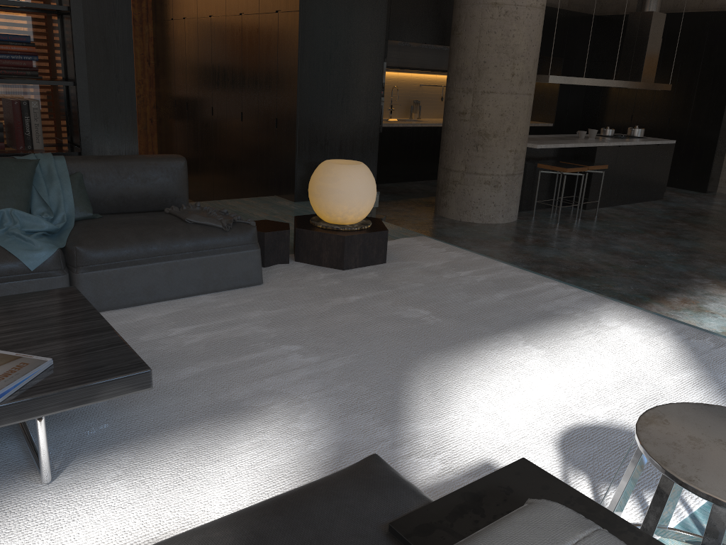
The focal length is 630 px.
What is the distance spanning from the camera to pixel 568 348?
3.07 m

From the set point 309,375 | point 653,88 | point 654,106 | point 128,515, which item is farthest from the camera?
point 654,106

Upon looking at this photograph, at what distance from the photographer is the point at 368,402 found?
2.44 metres

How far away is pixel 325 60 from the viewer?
5870 millimetres

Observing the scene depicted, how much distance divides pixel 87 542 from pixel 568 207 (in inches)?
334

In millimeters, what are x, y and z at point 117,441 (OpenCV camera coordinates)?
(-819, 564, 2096)

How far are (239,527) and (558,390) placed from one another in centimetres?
178

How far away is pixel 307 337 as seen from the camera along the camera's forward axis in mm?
3009

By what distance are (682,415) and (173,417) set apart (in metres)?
1.64

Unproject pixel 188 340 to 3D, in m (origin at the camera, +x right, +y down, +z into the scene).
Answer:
(-0.80, 0.31, 2.90)

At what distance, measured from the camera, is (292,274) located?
391 centimetres

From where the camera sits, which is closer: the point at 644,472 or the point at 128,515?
the point at 128,515

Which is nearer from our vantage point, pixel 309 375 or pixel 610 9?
pixel 309 375

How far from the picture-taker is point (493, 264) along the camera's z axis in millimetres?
4398

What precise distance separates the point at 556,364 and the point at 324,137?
3.86 meters

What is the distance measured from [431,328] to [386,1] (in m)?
4.12

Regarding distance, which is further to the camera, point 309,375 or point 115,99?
point 115,99

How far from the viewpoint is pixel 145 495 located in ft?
6.07

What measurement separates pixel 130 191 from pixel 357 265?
1455mm

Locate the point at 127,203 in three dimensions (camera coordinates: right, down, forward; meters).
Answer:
(-1.36, -0.40, 3.65)

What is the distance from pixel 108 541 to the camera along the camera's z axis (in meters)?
1.66

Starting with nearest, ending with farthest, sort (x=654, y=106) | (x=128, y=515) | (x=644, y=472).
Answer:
(x=128, y=515), (x=644, y=472), (x=654, y=106)

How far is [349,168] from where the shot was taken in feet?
13.3
